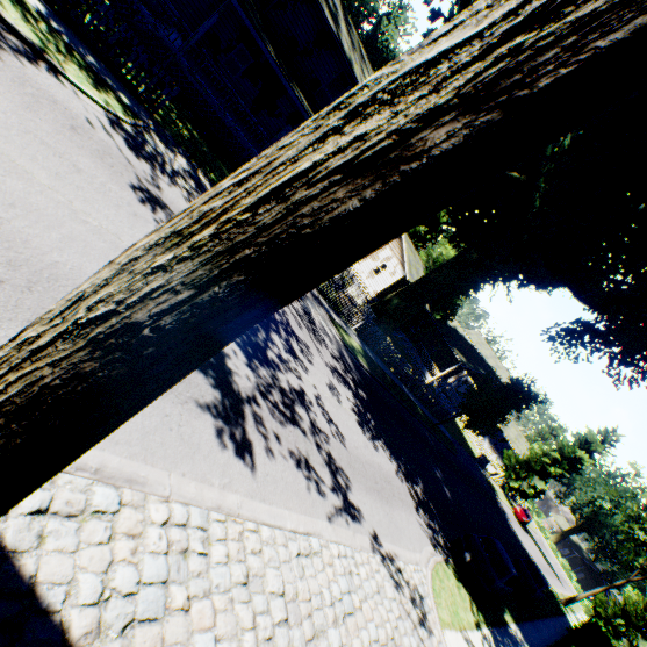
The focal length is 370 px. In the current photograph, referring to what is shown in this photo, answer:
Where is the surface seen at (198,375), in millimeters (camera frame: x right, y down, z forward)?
(-2296, 971, 6762)

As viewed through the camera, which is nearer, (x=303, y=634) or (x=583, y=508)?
(x=303, y=634)

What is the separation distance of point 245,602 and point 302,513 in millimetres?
2401

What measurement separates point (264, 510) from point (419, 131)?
6.33 metres

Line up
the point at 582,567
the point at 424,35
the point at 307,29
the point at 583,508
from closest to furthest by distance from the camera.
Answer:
the point at 424,35, the point at 307,29, the point at 583,508, the point at 582,567

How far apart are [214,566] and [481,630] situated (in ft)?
39.3

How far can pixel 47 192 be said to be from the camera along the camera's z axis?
6110 mm

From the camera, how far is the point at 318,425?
10.1 m

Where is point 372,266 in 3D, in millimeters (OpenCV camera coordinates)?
(4912, -5640, 37633)

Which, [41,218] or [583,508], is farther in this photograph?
[583,508]

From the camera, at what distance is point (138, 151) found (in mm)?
10113

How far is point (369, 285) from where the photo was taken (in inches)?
1432

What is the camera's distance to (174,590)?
13.4ft

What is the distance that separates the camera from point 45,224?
223 inches

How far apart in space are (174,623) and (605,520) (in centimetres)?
8974

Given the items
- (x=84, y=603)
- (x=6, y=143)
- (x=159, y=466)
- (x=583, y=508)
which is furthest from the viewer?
(x=583, y=508)

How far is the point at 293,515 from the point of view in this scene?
22.4ft

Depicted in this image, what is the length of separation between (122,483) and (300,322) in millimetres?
9980

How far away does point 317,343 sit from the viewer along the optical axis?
14409 millimetres

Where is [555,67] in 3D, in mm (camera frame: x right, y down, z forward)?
(805, -882, 1326)

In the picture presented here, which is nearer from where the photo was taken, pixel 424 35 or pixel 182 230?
pixel 182 230

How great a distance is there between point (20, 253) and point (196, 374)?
10.2ft

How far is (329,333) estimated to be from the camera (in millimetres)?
16776
